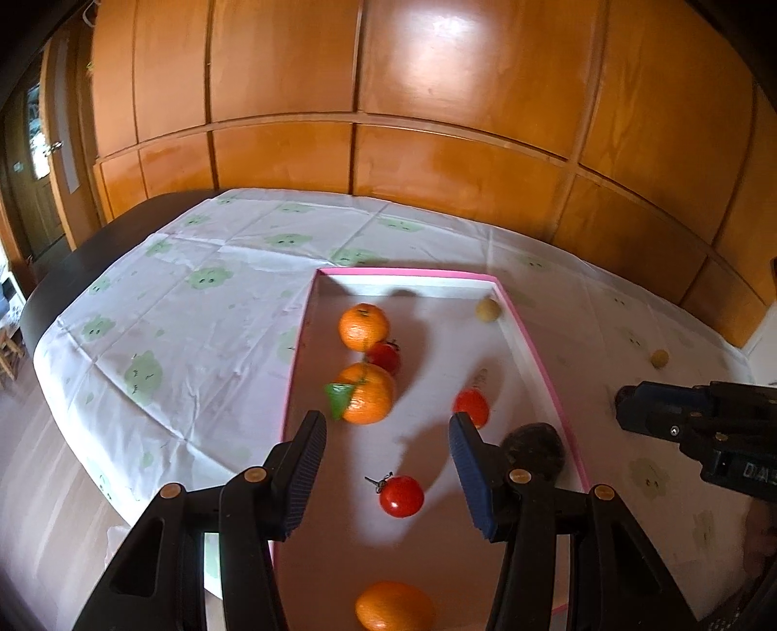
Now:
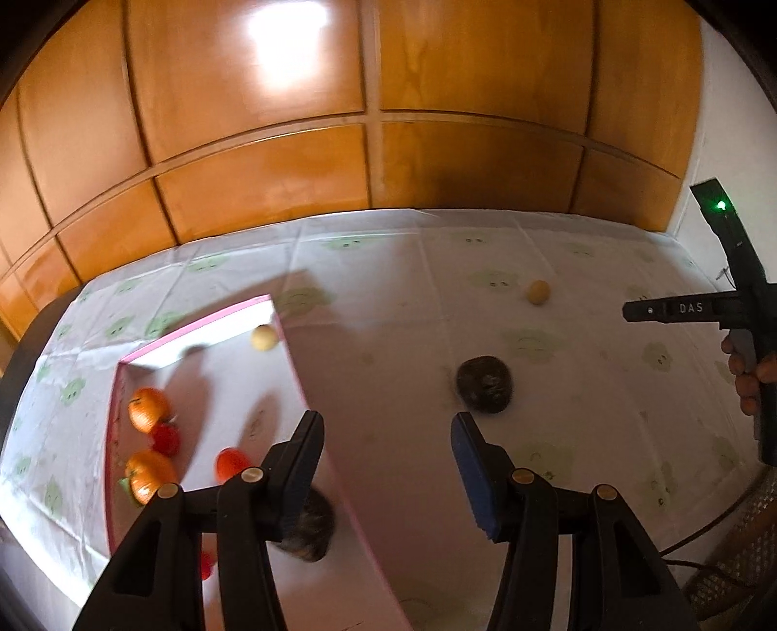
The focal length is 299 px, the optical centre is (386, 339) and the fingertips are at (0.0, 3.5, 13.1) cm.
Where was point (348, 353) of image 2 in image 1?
[548, 351]
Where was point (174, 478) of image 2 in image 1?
[392, 401]
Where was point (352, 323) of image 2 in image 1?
[547, 330]
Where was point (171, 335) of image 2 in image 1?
[379, 270]
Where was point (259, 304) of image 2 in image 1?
[487, 281]
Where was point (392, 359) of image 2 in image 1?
[577, 368]
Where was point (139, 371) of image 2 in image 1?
[332, 288]
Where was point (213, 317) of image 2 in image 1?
[435, 273]
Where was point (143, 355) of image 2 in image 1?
[344, 275]
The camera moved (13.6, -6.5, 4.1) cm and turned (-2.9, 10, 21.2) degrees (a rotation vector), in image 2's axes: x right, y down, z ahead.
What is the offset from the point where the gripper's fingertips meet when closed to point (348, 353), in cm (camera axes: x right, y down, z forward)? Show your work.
Same point in image 1: (548, 351)
Lens distortion: too large to triangulate
Depth ≈ 24.9 cm
Right of the camera = (x - centre x) · depth / focal length = (348 - 386) · 24.9 / 299 = -3.2 cm
Down from the camera = (y - centre y) · depth / focal length = (353 - 339) · 24.9 / 299 = 1.2 cm
Offset = (right, down, depth) - fingertips = (-3.2, 1.2, 24.9) - (0.0, 3.5, 13.1) = (-3.2, -2.3, 11.8) cm
Would closing now pinch that exact spot? no
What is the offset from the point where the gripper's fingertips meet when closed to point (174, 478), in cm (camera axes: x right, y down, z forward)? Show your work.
Same point in image 1: (392, 401)
Lens distortion: too large to triangulate
Depth ≈ 15.7 cm
Right of the camera ≈ -15.2 cm
Down from the camera ≈ 10.0 cm
Offset = (right, down, depth) - fingertips = (-15.2, 10.0, 15.7) - (0.0, 3.5, 13.1) = (-15.2, 6.5, 2.6) cm
Would closing now pinch that exact spot? no
